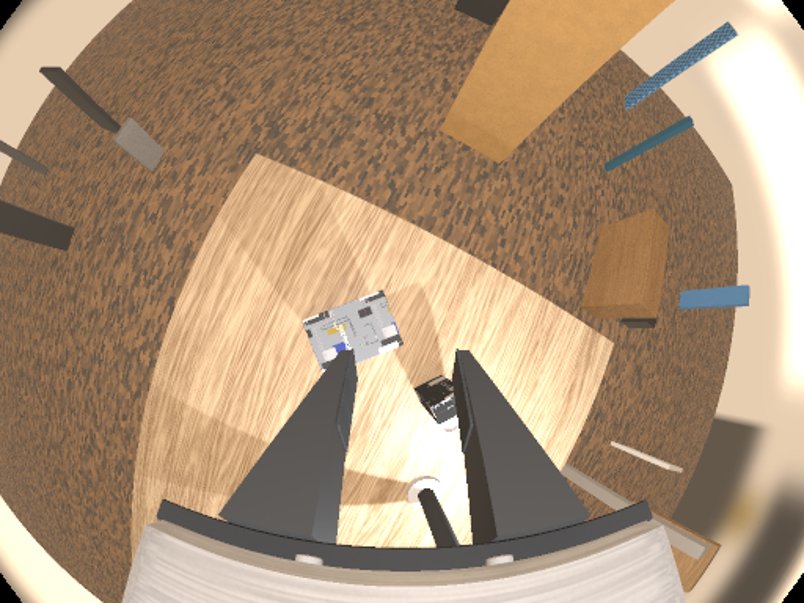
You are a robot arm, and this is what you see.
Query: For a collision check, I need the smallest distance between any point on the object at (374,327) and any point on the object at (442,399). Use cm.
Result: 13 centimeters
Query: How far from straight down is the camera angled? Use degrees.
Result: 10 deg
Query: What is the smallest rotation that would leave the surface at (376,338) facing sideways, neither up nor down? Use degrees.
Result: 90 deg
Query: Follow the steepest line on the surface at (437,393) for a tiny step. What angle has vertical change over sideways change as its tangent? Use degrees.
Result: 89 deg
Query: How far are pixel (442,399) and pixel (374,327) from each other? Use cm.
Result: 19 centimeters
